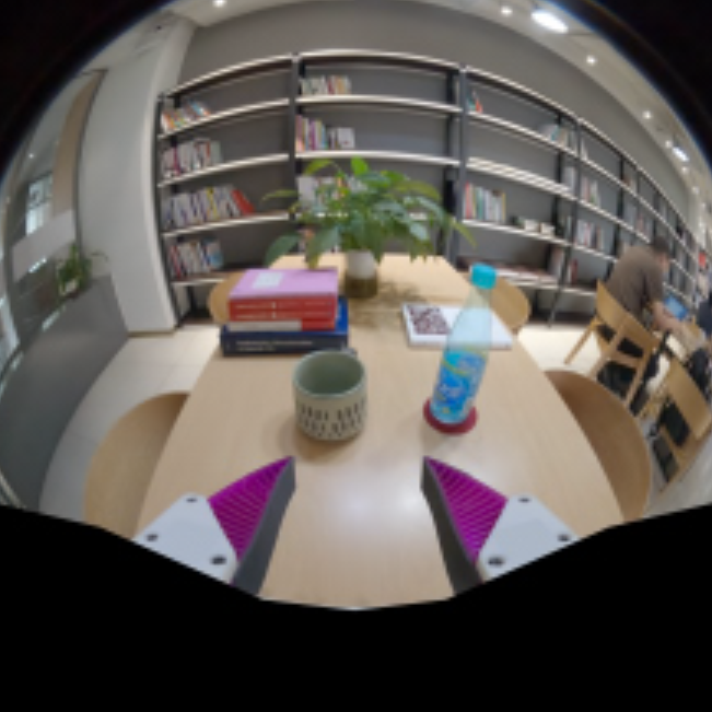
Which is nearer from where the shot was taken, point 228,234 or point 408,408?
point 408,408

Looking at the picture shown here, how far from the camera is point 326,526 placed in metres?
0.282

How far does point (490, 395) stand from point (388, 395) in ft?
0.590

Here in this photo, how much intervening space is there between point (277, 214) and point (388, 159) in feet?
2.942

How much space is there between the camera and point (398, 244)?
208.3 cm

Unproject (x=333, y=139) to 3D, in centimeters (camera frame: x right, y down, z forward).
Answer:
(-15.0, -140.7, 146.6)

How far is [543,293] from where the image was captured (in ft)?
7.419

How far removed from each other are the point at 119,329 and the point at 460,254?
9.989ft

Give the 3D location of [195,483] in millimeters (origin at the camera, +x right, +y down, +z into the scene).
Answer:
(-213, 171, 308)

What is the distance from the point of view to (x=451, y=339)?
345mm

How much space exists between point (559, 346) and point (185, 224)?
3.136 m

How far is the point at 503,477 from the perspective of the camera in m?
0.323

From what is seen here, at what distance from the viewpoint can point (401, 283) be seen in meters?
0.857

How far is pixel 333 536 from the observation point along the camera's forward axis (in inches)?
10.68

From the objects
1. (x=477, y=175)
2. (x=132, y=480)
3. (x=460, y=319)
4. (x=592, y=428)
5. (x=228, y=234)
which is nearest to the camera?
(x=460, y=319)

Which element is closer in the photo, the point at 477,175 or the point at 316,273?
the point at 316,273

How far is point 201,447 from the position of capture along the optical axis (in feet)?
1.176

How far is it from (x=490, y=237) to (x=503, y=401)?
206.6 cm

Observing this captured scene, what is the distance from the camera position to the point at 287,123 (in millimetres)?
1467

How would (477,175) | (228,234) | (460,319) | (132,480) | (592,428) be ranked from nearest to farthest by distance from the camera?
(460,319), (132,480), (592,428), (477,175), (228,234)

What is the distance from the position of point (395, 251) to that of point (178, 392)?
1.957 m

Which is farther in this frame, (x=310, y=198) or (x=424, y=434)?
(x=310, y=198)

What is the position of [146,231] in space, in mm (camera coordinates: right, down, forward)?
(-1560, -915, 1530)
